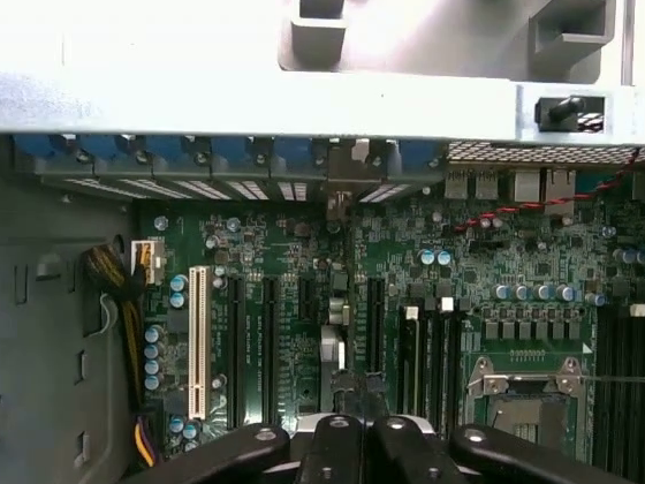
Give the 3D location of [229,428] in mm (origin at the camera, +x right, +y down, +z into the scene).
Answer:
(-54, 109, 264)

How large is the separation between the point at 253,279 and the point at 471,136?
0.17m

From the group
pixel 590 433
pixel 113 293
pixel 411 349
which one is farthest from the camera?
pixel 590 433

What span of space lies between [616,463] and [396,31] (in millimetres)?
304

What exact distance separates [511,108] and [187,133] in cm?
8.6

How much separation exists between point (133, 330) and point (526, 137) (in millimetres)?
220

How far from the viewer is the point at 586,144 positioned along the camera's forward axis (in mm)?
124

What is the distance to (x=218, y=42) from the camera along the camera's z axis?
282mm

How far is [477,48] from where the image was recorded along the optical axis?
0.29 meters

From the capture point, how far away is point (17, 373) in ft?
0.53

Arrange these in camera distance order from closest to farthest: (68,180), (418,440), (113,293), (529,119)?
(418,440), (529,119), (68,180), (113,293)

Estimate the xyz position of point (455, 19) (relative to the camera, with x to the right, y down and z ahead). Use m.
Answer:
(0.084, -0.140, 0.285)

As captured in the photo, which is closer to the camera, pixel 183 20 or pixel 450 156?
pixel 450 156

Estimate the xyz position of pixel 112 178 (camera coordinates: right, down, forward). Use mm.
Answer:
(-75, -23, 164)

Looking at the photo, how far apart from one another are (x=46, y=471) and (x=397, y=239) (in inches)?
7.99

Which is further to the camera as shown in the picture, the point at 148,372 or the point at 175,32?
the point at 175,32

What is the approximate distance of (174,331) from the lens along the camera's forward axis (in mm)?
261

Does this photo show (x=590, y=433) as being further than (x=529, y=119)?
Yes

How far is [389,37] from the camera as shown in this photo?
0.28 meters

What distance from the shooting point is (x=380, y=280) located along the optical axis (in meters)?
0.27

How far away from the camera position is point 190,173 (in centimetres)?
15.9

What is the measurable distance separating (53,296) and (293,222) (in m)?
0.13

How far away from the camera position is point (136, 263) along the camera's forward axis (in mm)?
234
